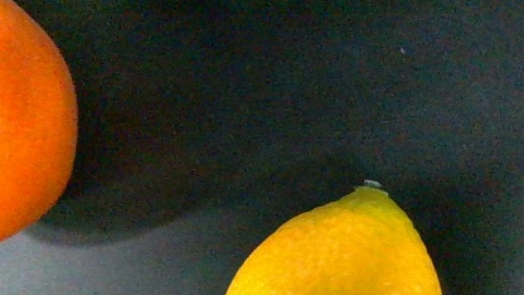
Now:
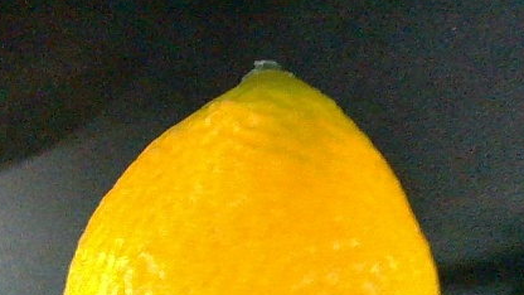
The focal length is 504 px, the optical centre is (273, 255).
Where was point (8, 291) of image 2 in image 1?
out of view
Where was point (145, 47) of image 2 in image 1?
[237, 154]
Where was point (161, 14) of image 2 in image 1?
[248, 133]
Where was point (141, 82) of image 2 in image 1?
[234, 177]
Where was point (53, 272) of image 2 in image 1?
out of view
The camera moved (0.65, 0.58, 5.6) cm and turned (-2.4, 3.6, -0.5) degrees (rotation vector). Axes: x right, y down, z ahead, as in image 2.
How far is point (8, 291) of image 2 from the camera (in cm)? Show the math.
In image 1: out of view, so can't triangulate
Estimated depth: about 12.9 cm
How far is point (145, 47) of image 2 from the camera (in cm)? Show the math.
In image 1: (237, 154)
Lens distortion: small
With the camera's turn undone = (237, 154) rotated by (2.4, -3.6, 0.5) degrees = (205, 131)
Disparity in y = 131 - 47 = 84 px
Pixels from centre = 131 - 255 = -124 px
Depth = (focal length * move down - pixels from centre * move ahead) / disparity = (504 * 0.58 - (-124) * 5.6) / 84 = (292.32 - (-694.4)) / 84 = 986.72 / 84 = 11.7 cm
